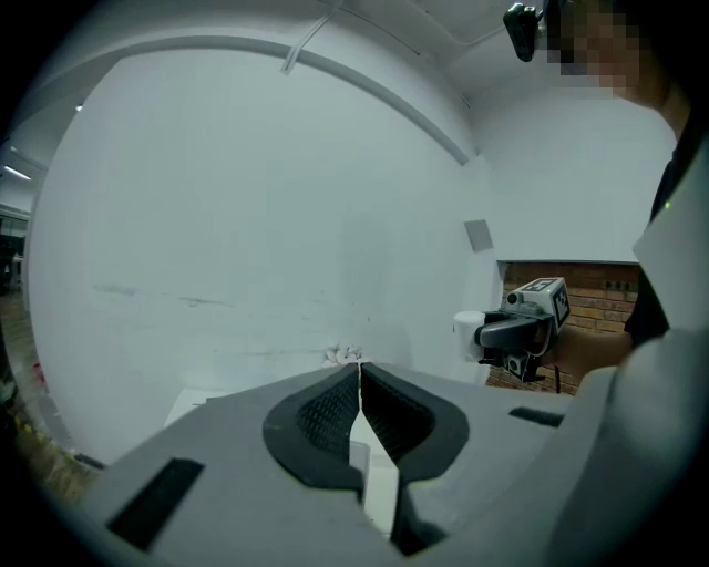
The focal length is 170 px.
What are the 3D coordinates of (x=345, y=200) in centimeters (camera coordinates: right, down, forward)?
(-4.1, -29.4, 56.9)

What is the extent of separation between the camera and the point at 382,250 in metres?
0.660

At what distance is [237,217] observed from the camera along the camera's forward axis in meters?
0.411

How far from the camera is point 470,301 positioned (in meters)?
1.031

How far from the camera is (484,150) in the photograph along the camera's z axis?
95.8cm

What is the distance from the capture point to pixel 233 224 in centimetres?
40.7

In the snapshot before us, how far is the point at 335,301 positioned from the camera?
0.575 m

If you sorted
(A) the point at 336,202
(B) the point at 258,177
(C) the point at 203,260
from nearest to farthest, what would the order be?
(C) the point at 203,260 < (B) the point at 258,177 < (A) the point at 336,202

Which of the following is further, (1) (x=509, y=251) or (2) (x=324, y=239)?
(1) (x=509, y=251)

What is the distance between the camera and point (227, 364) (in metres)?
0.411

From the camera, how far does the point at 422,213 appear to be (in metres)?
0.765

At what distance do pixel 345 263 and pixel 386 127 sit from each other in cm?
71.5

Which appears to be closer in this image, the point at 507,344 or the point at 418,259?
the point at 507,344

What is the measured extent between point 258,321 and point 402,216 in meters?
0.695

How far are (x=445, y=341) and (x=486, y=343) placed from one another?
0.923 m

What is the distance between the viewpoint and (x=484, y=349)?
0.175 meters

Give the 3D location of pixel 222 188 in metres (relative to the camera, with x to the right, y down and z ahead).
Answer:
(-0.398, -0.277, 0.378)

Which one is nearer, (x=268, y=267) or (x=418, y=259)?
(x=268, y=267)

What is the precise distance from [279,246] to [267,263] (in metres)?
0.062

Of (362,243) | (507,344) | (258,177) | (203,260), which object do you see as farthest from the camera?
(362,243)

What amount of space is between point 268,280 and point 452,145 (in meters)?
1.346

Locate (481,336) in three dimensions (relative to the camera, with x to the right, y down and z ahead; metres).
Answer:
(0.145, 0.063, 0.163)

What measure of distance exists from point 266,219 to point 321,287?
0.276m
